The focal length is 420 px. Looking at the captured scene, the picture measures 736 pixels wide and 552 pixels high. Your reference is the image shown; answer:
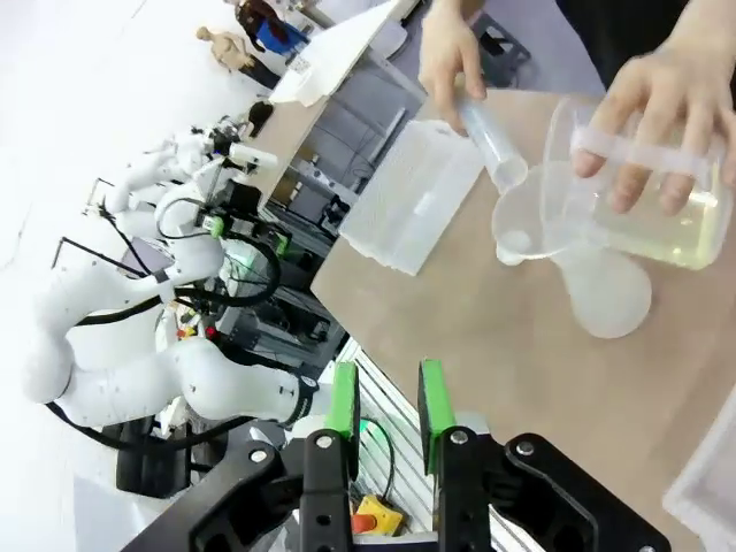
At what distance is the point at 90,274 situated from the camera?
619mm

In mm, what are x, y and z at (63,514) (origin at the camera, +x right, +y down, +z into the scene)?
(-2000, 1521, 1873)

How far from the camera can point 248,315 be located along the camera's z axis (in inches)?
93.76

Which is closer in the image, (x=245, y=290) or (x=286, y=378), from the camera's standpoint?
(x=286, y=378)

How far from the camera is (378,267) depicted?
2.752 ft

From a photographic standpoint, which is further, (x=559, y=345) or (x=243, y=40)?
(x=243, y=40)

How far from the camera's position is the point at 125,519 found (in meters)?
1.00

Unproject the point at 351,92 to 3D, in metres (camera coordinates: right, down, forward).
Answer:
(-0.180, -1.870, 3.816)

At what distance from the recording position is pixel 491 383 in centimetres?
54.0

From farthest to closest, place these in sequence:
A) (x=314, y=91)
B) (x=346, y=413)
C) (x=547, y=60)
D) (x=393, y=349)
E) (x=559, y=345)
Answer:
(x=547, y=60)
(x=314, y=91)
(x=393, y=349)
(x=559, y=345)
(x=346, y=413)

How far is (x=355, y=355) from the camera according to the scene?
980mm

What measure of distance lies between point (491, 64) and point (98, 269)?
210.1 centimetres

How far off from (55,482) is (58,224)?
291.3 centimetres

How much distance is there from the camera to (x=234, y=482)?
8.8cm

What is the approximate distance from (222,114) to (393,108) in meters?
2.23

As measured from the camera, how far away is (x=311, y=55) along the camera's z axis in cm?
215.1

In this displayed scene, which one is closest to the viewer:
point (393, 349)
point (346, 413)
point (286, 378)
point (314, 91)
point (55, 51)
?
point (346, 413)

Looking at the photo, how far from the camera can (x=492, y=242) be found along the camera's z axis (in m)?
0.64

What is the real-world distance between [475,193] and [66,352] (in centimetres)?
78.6

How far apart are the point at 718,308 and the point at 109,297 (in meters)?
0.91

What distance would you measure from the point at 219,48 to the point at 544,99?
4258 mm

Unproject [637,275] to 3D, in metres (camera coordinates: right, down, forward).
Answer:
(0.311, -0.008, 0.414)
